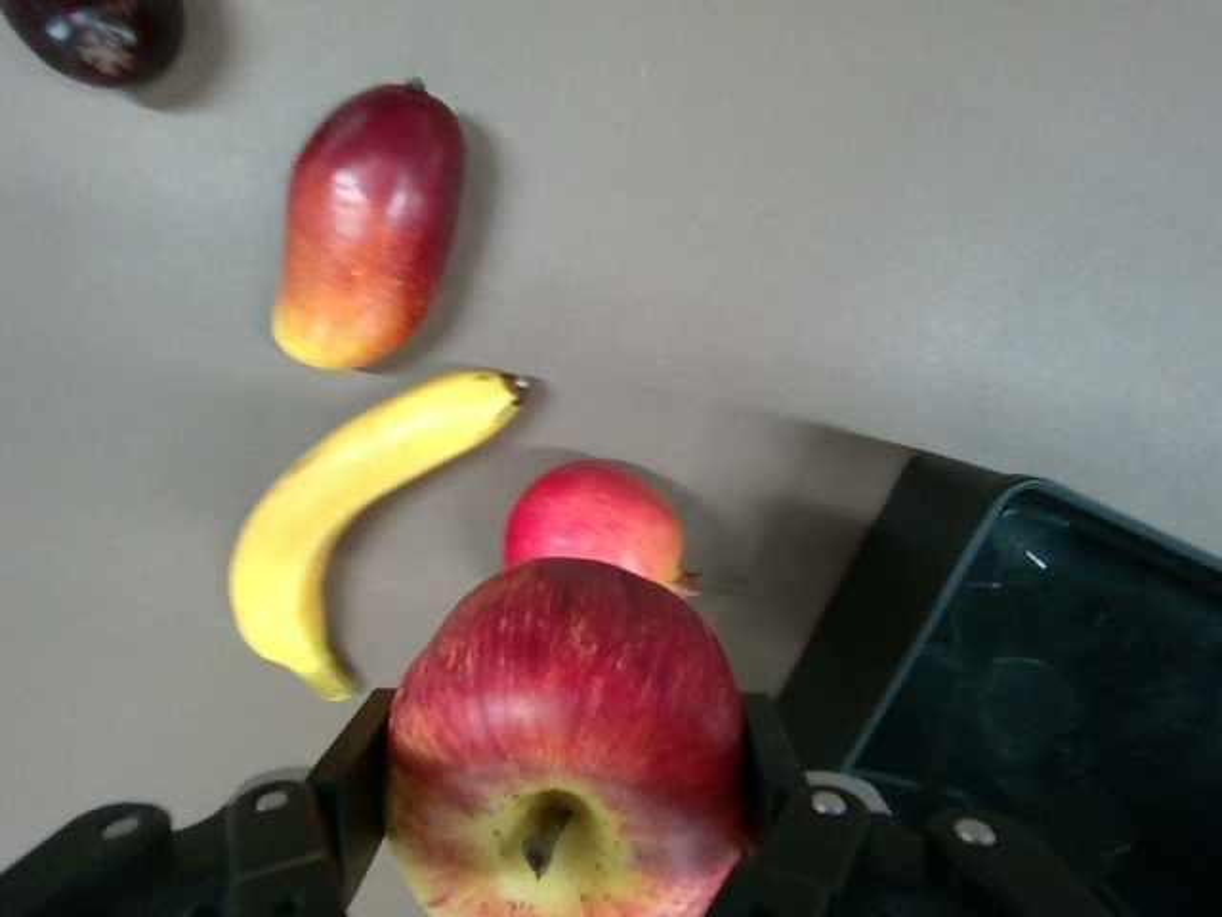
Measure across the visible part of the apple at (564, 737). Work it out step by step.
Physical size ≈ 6.2 cm
Edges: (388, 737), (741, 737)
Apparent size = 741 - 388 = 353 px
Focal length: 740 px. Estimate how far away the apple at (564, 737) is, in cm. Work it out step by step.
Distance = focal length * physical size / apparent size = 740 * 6.2 / 353 = 13.0 cm
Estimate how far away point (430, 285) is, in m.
0.311
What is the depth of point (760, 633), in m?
0.375
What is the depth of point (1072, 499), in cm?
25.4
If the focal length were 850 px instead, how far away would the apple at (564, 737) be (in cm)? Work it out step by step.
Distance = focal length * physical size / apparent size = 850 * 6.2 / 353 = 14.9 cm
